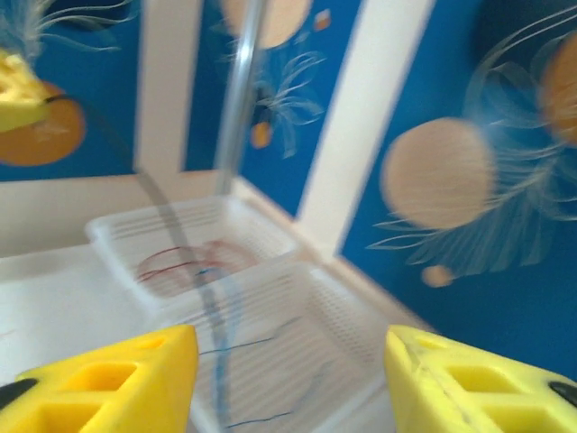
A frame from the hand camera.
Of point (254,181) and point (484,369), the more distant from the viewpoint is point (254,181).
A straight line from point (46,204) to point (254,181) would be 45 cm long.
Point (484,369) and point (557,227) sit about 47 cm from each other.
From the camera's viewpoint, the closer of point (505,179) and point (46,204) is point (505,179).
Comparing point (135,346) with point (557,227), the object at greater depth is point (557,227).
